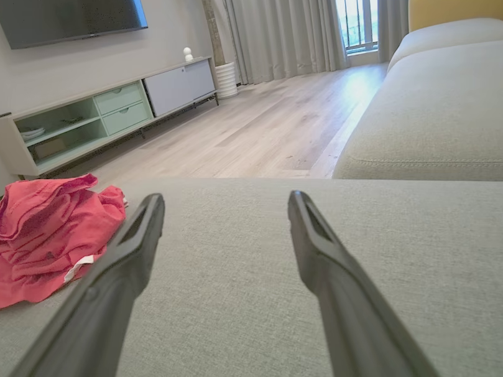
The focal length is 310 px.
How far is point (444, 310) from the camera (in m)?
0.201
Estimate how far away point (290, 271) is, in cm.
27.1
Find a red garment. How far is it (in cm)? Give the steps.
Pixel: (54, 223)
Edges: (13, 304), (77, 178)
Size in the image = √((77 − 13)² + (304 − 178)²) = 141 px
Actual size ≈ 16.6 cm
Distance = focal length × actual size ÷ size in the image = 310 × 16.6 ÷ 141 = 36.5 cm
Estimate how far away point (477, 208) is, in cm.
29.2
